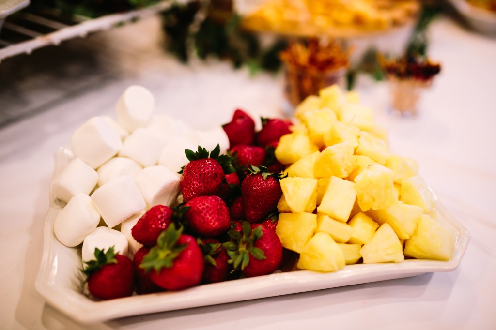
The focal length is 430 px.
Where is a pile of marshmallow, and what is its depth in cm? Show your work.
Position in the image: (123, 172)
Opposite edges: (63, 243), (170, 118)
Size in the image = √((170 − 63)² + (243 − 118)²) = 165 px
True size ≈ 13.2 cm
Depth = focal length × true size / size in the image = 430 × 13.2 / 165 = 34.4 cm
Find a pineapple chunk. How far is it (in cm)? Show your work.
Position in the image: (400, 218)
Opposite edges: (372, 213), (418, 221)
Size in the image = √((418 − 372)² + (221 − 213)²) = 47 px
True size ≈ 3.5 cm
Depth = focal length × true size / size in the image = 430 × 3.5 / 47 = 32.0 cm
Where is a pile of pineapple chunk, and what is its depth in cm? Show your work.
Position in the image: (352, 190)
Opposite edges: (296, 109), (403, 259)
Size in the image = √((403 − 296)² + (259 − 109)²) = 184 px
True size ≈ 13.7 cm
Depth = focal length × true size / size in the image = 430 × 13.7 / 184 = 32.0 cm
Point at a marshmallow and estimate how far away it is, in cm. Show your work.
Position in the image: (118, 201)
Opposite edges: (98, 210), (139, 190)
Size in the image = √((139 − 98)² + (210 − 190)²) = 46 px
True size ≈ 3.3 cm
Depth = focal length × true size / size in the image = 430 × 3.3 / 46 = 30.8 cm
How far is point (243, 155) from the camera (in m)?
0.37
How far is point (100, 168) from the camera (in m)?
0.35
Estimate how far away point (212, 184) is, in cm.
32.5
